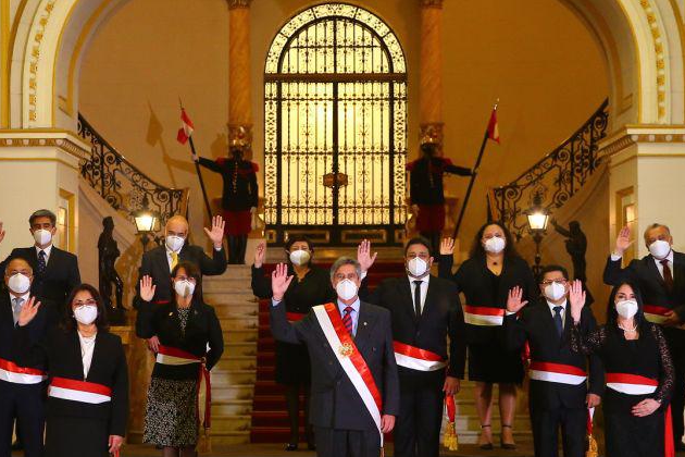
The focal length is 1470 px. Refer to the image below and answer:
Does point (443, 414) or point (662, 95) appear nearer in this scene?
point (443, 414)

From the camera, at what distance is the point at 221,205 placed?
49.0ft

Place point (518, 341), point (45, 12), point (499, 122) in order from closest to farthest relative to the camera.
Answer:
point (518, 341) → point (45, 12) → point (499, 122)

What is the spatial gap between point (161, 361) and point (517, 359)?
2.17 m

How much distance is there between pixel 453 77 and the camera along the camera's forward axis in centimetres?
1827

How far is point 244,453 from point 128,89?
32.5 feet

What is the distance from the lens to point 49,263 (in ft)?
27.8

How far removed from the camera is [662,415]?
7.03 metres

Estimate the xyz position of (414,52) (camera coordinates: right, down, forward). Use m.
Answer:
(0.90, -2.19, 18.40)

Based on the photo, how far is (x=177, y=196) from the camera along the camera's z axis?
16729mm

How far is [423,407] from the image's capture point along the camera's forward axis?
7994 mm

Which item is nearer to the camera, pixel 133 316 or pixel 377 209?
pixel 133 316

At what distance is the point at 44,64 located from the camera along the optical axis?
10.7 meters

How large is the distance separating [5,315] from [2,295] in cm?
24

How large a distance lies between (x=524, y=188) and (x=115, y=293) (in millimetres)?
5670

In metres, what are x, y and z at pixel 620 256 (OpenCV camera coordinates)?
(1.61, 0.16, 8.53)

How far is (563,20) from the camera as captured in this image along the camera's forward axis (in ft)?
58.6

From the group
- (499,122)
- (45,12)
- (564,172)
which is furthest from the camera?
(499,122)

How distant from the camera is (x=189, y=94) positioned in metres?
18.1

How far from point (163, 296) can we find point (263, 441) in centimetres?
324

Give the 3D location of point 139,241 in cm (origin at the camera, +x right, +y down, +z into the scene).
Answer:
(-203, 13, 1463)

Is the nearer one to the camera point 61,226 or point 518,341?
point 518,341

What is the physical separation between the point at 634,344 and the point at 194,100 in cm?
1176
